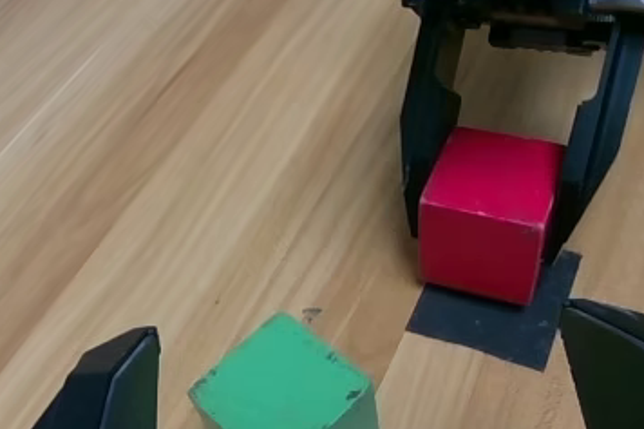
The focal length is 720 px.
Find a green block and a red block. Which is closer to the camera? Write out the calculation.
Green block: at (292, 413), depth: about 20.3 cm
Red block: at (487, 198), depth: about 22.6 cm
Comparison: 20.3 < 22.6
Answer: green block
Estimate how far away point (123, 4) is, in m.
0.399
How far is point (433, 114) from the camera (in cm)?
24.1
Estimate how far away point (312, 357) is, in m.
0.213
